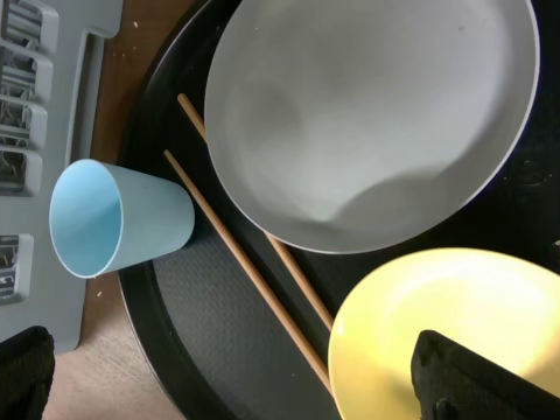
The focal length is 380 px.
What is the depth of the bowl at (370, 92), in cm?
21.8
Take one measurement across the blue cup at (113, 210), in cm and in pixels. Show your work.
Actual size ≈ 9.8 cm
Opposite edges: (51, 229), (184, 189)
Apparent size = √((184 − 51)² + (229 − 189)²) = 139 px
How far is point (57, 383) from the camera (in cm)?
41.5
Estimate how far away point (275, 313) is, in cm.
25.7
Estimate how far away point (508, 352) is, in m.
0.18
